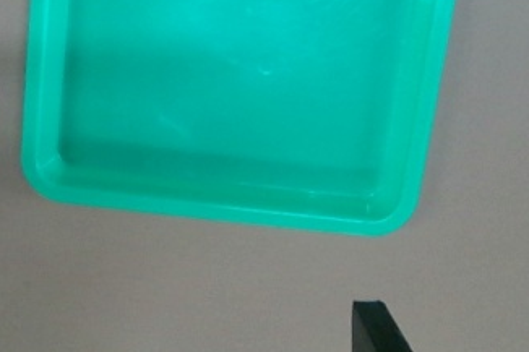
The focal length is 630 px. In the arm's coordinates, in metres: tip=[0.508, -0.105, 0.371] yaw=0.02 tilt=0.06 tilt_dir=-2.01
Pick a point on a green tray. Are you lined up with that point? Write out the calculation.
Green tray: at (234, 51)
Going straight down, the gripper lands at: (202, 79)
Error right in the picture: about 0.026 m
Error up in the picture: about 0.024 m
Picture right, in the arm's axes = (cos(yaw), sin(yaw)) = (cos(0.02), sin(0.02)) = (1.000, 0.020)
Picture up, in the arm's axes = (-sin(yaw), cos(yaw)) = (-0.020, 1.000)
Move = error right * picture right + error up * picture up = 0.026 * (1.000, 0.020) + 0.024 * (-0.020, 1.000) = (0.026, 0.025) m
New position = tip + move = (0.508, -0.105) + (0.026, 0.025) = (0.534, -0.080) m
Length of the move = sqrt(0.026^2 + 0.025^2) = 0.036 m
Lined up (within 0.02 m)? 0.036 >= 0.02, so no
